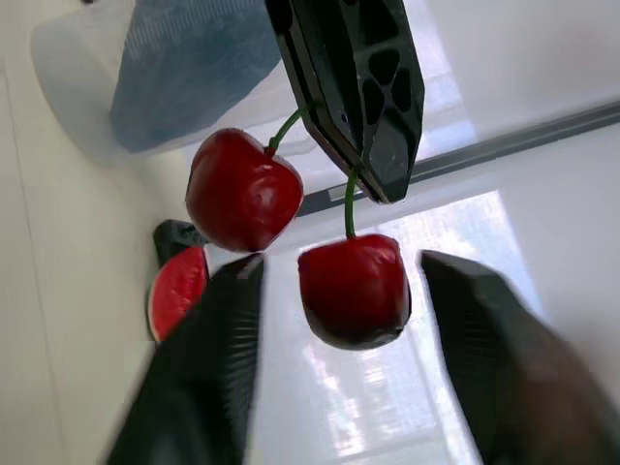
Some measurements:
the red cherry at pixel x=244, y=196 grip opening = 3.2 centimeters
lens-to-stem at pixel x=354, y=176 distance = 10.3 centimeters
